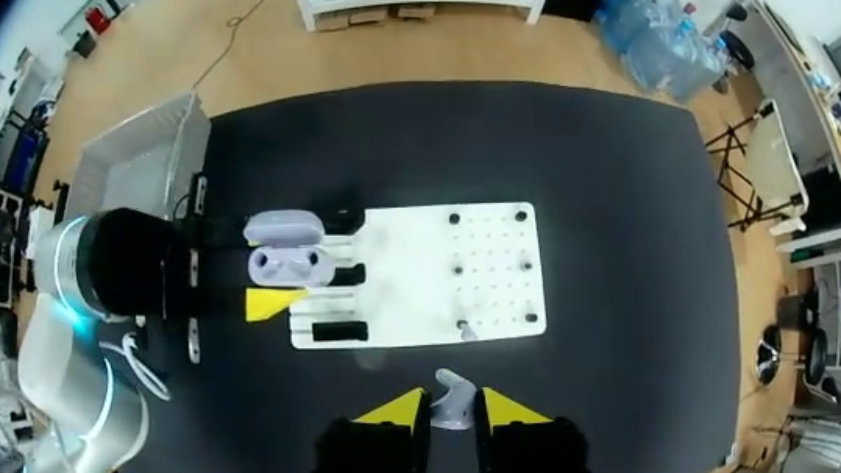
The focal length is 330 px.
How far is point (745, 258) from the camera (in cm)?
129.6
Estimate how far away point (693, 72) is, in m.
1.091
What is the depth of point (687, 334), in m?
0.406
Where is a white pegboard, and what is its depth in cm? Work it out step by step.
Position in the image: (451, 269)
Endpoints: (412, 208), (419, 345)
Size in pixels = √((419 - 412)² + (345 - 208)²) = 137 px
True size ≈ 15.6 cm
Distance from the camera = focal length · true size / size in pixels = 330 · 15.6 / 137 = 37.6 cm
